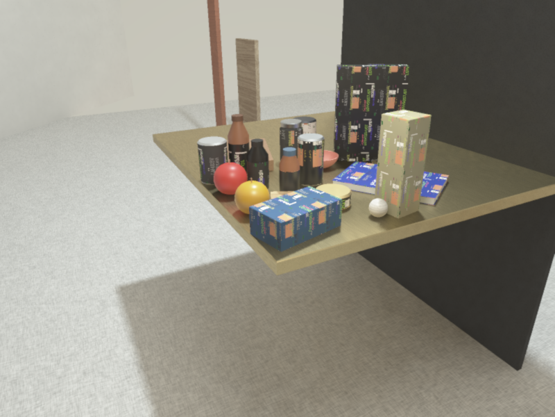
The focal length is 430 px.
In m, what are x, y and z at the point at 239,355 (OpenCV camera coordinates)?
(-0.126, 0.488, 1.432)

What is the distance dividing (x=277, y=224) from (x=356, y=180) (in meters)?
0.372

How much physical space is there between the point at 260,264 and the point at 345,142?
874 millimetres

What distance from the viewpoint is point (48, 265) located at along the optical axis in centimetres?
196.9

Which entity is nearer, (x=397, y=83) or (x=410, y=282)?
(x=397, y=83)

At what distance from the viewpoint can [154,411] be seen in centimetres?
123.5

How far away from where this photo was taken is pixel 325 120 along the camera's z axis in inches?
68.89

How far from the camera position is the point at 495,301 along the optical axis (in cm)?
137.4

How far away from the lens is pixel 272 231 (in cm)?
79.5

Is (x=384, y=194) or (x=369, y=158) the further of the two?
(x=369, y=158)

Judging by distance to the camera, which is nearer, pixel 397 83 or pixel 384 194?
pixel 384 194

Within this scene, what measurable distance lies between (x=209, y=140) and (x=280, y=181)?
220 millimetres

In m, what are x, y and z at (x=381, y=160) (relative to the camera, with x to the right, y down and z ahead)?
(0.219, -0.101, 0.910)

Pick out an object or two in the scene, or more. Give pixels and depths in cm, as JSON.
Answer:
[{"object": "box", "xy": [402, 160], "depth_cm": 86.5}, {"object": "ball", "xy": [378, 207], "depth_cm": 89.7}, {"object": "can", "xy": [311, 159], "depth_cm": 105.4}]

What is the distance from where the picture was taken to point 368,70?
45.76 inches

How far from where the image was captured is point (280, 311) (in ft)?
5.388

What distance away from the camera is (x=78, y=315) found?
1633mm

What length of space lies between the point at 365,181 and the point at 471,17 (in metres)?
0.623
